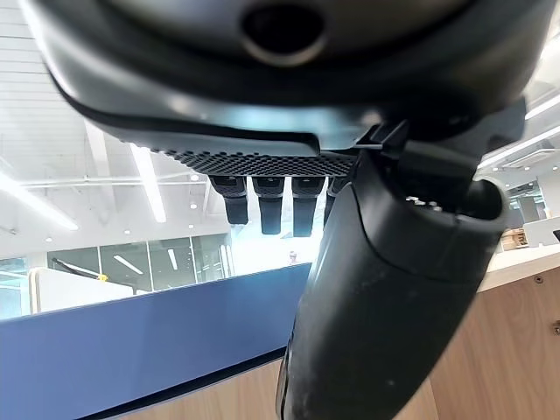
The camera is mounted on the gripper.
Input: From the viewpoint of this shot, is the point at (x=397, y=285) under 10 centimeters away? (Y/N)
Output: Y
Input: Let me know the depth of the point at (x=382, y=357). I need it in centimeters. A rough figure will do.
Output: The depth is 7 centimeters.
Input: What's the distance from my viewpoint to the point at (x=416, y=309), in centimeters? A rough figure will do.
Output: Roughly 6 centimeters from the viewpoint.
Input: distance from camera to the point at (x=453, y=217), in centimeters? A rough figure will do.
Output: 5 centimeters, roughly.
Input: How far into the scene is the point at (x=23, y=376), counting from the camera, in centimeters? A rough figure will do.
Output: Maybe 12 centimeters.
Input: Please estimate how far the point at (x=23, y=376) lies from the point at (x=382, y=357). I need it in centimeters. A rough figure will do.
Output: About 16 centimeters.
